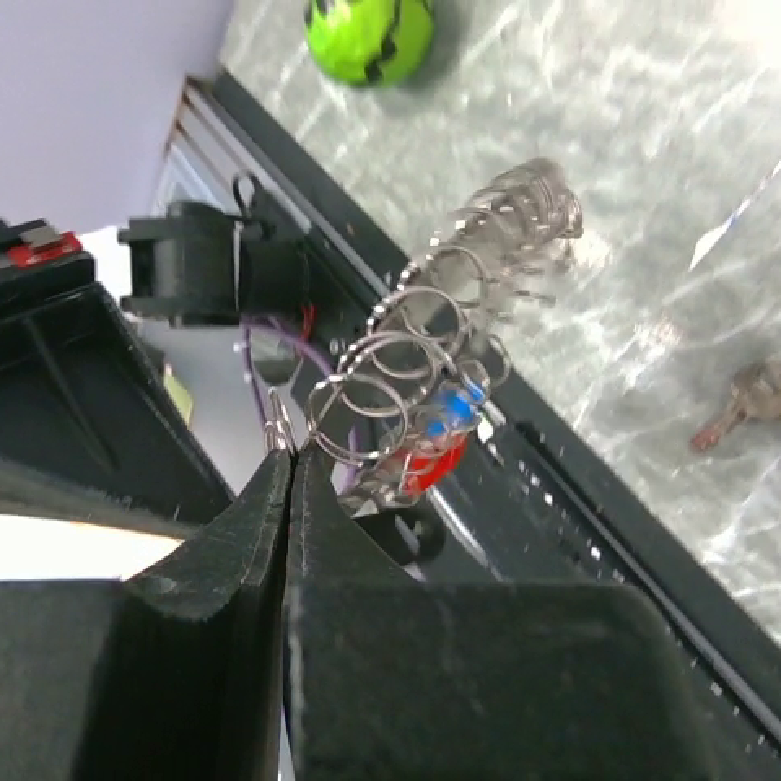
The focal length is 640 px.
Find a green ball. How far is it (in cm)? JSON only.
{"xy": [363, 41], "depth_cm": 38.4}
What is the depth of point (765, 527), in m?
0.286
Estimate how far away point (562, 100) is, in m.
0.353
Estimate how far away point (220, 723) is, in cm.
6.1
